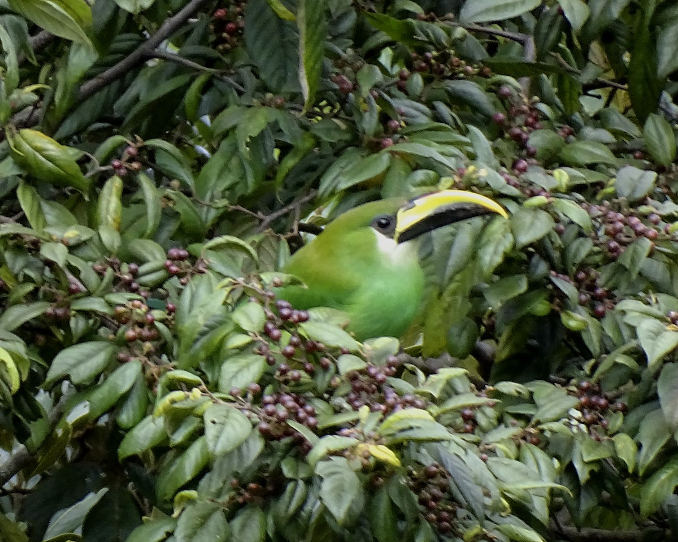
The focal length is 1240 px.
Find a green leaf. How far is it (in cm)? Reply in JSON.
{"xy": [643, 66], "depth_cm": 77.5}
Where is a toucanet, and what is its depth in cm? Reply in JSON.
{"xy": [376, 259], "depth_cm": 87.6}
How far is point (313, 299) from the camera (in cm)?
84.3
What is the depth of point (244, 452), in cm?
58.2
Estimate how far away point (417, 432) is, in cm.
56.6
